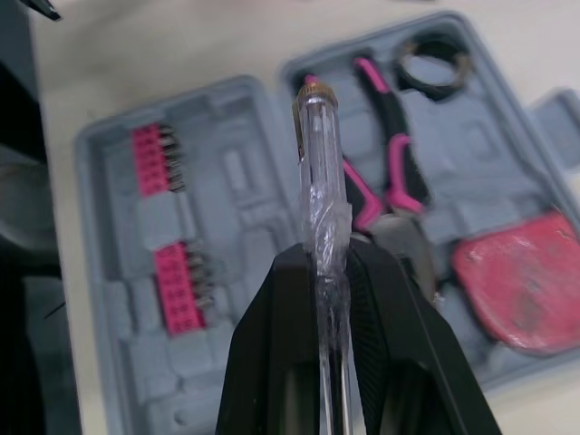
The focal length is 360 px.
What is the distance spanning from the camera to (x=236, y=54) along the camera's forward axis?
240 millimetres

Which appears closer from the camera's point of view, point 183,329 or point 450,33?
point 183,329

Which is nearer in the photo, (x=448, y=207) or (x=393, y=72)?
(x=448, y=207)

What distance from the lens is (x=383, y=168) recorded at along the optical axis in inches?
7.67

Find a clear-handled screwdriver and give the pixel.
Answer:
(317,172)

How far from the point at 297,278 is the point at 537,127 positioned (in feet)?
0.598

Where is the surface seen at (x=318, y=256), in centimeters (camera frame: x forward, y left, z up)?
(8.7, -0.7, -0.9)

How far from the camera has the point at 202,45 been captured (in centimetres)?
24.6

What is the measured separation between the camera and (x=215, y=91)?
0.699 ft

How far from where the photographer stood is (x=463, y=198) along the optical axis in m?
0.185

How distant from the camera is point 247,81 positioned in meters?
0.212

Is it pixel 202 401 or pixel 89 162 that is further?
pixel 89 162

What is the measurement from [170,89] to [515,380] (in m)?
0.254

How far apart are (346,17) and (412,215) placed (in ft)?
0.487

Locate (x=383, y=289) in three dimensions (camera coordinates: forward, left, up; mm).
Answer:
(67, -18, -13)

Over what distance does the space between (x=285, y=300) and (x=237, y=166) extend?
0.149m

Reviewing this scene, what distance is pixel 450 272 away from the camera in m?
0.176

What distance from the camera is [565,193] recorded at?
0.578 ft
